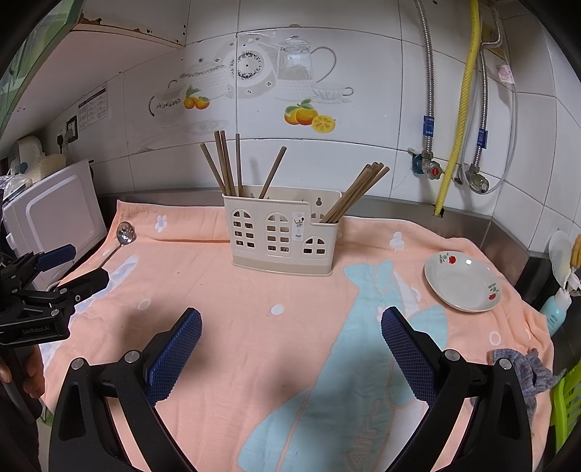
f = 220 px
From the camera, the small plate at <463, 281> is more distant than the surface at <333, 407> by 155mm.
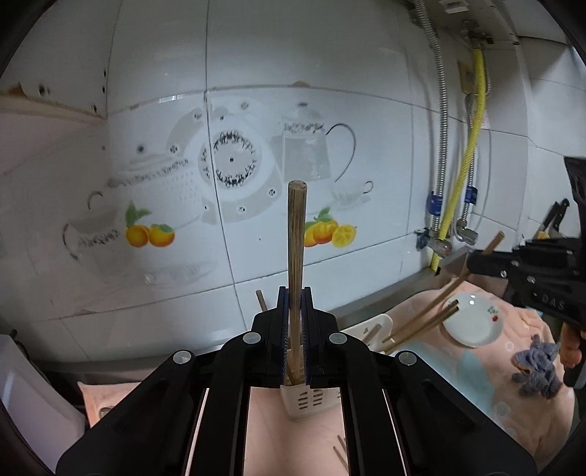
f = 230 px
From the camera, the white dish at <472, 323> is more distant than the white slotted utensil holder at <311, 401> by 140mm.
